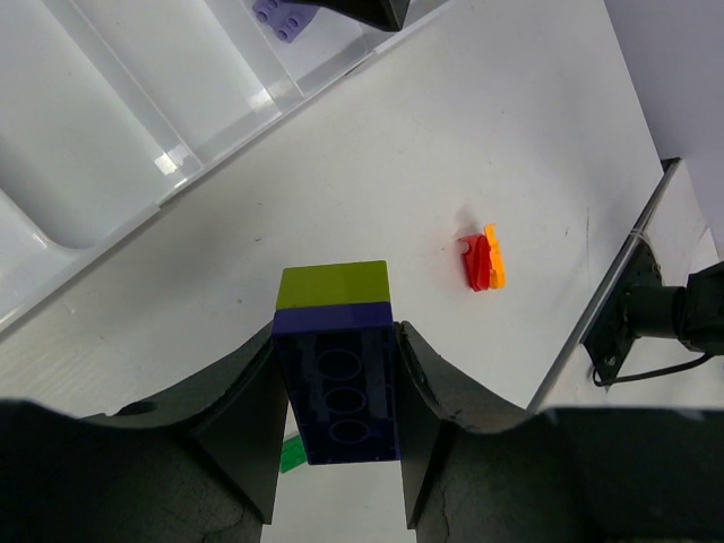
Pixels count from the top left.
Query: Please tell me the depth of the lime green brick at (334, 284) as seen from the camera.
A. 60 millimetres
B. 127 millimetres
Result: B
Query: From this vantage point, how far off is the dark purple brick at (336, 390)?
A. 440 millimetres
B. 126 millimetres
C. 236 millimetres
Result: B
Query: Compute the depth of the spot at pixel (631, 396) in camera coordinates.
A. 352 millimetres
B. 589 millimetres
Result: B
Query: How far back from the lens is the spot at pixel (247, 53)?
A. 956 millimetres
B. 1758 millimetres
C. 283 millimetres
D. 520 millimetres
Result: C
